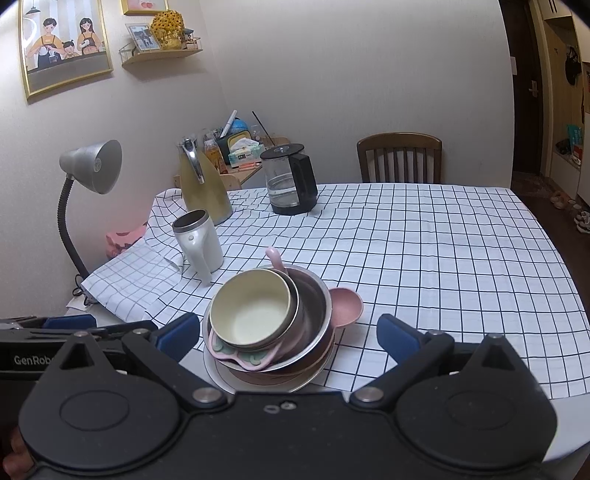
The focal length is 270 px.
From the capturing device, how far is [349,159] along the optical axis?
4.795ft

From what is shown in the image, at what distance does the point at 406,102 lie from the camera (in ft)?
3.790

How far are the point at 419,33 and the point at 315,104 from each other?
0.704m

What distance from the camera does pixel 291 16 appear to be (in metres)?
1.048

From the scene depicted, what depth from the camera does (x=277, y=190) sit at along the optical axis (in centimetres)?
77.0

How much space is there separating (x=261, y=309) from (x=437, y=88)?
1.359 meters

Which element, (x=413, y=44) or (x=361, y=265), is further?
(x=413, y=44)

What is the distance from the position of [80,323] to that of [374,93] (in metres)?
1.467

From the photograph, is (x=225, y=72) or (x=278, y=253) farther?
(x=225, y=72)

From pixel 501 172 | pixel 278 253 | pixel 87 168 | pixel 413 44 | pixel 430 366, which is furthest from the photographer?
pixel 501 172

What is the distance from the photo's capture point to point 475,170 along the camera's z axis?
3.977ft

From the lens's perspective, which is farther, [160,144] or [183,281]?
[160,144]

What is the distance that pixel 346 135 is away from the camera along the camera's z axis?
138.2 cm

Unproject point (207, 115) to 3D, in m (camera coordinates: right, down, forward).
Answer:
(-0.457, -0.756, 1.339)

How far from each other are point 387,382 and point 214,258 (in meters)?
0.600

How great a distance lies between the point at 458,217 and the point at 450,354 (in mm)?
659

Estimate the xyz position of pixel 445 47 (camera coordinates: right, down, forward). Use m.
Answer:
(0.759, -0.995, 0.895)

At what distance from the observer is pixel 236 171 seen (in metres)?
1.206

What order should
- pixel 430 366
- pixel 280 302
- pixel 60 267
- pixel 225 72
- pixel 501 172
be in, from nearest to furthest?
1. pixel 430 366
2. pixel 280 302
3. pixel 60 267
4. pixel 501 172
5. pixel 225 72

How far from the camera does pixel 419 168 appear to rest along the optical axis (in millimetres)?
1326

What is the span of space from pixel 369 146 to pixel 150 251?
1147mm

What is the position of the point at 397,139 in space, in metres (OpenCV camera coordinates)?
(0.556, -0.580, 1.260)

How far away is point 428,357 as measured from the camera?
0.232ft
